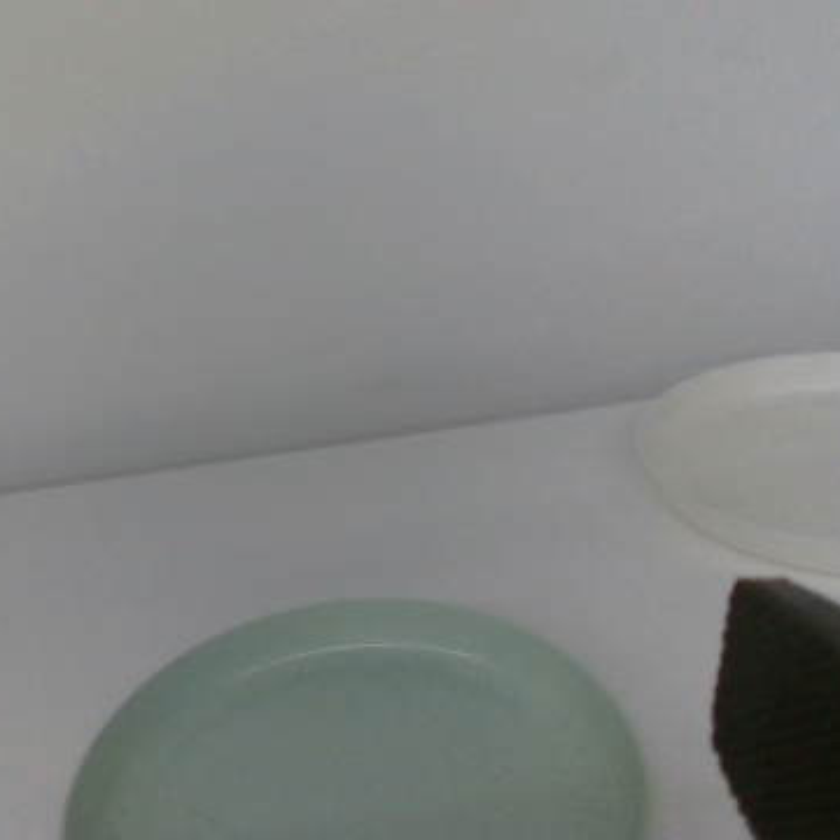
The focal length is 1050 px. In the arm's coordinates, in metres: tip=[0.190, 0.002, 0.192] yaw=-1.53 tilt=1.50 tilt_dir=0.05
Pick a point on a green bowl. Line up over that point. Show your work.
Green bowl: at (362, 722)
Going straight down, the gripper lands: below the picture
Offset right in the picture: about 0.005 m
Offset up in the picture: about 0.211 m
Picture right, in the arm's axes = (cos(yaw), sin(yaw)) = (cos(-1.53), sin(-1.53)) = (0.041, -0.999)
Picture up, in the arm's axes = (-sin(yaw), cos(yaw)) = (0.999, 0.041)
Move = offset right * picture right + offset up * picture up = 0.005 * (0.041, -0.999) + 0.211 * (0.999, 0.041) = (0.211, 0.004) m
Goal = tip + move = (0.190, 0.002) + (0.211, 0.004) = (0.401, 0.006) m
Distance to move = sqrt(0.211^2 + 0.004^2) = 0.211 m
Already lined up (within 0.02 m)? 0.211 >= 0.02, so no
